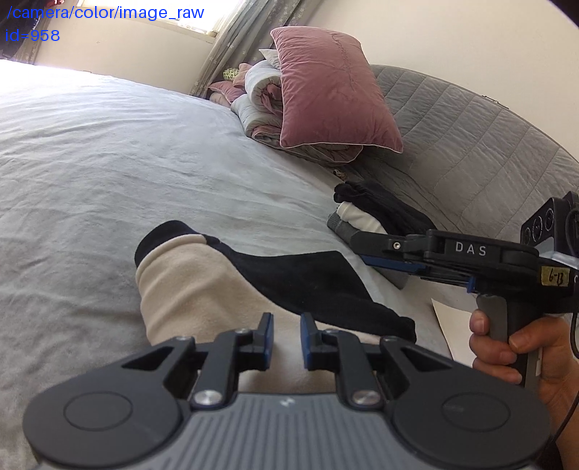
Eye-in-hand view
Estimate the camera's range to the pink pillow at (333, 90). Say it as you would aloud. seven hundred forty-six millimetres
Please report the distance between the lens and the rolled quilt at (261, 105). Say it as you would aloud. eight hundred ninety millimetres
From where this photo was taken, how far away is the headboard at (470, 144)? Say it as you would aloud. seven hundred eighty millimetres
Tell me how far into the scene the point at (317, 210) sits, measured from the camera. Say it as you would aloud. five hundred sixty-six millimetres
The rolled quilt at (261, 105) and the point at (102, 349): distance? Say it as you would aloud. nine hundred seventy-one millimetres
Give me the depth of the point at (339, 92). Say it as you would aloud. seven hundred forty-seven millimetres
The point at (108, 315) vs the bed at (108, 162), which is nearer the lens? the point at (108, 315)
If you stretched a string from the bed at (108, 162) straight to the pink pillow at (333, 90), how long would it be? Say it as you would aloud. seven hundred twelve millimetres
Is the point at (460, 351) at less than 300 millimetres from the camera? nope
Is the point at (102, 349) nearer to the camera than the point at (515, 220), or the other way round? the point at (102, 349)
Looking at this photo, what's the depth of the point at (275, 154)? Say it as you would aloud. eight hundred thirty-five millimetres
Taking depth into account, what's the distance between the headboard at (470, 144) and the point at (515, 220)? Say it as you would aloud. three hundred forty-eight millimetres
